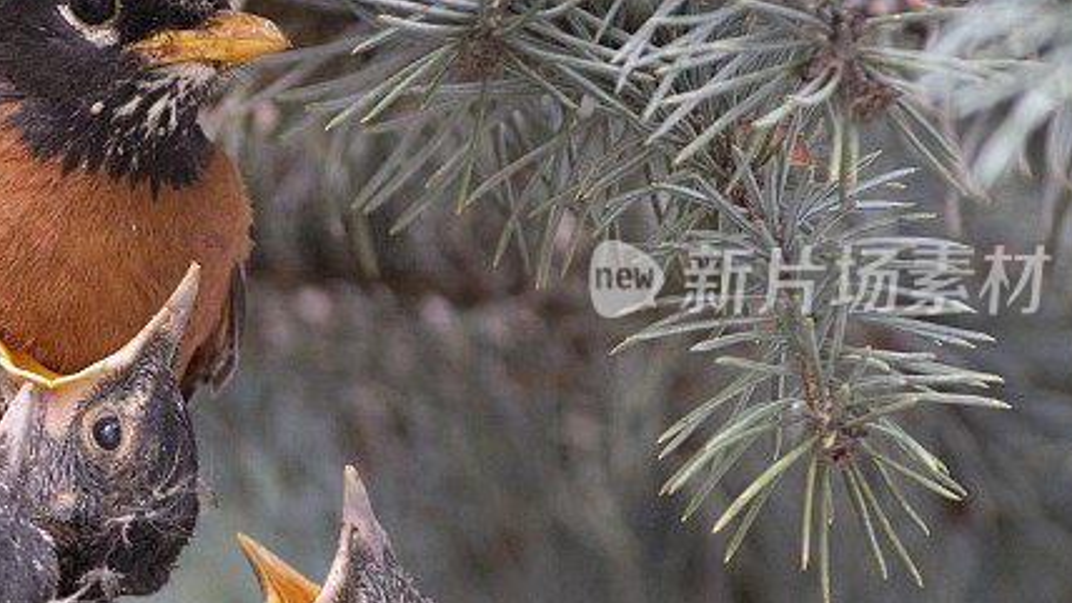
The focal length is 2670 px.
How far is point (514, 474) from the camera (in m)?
0.493
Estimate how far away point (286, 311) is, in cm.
49.4
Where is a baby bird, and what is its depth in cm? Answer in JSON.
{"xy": [111, 454], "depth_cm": 40.7}
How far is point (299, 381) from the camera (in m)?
0.495
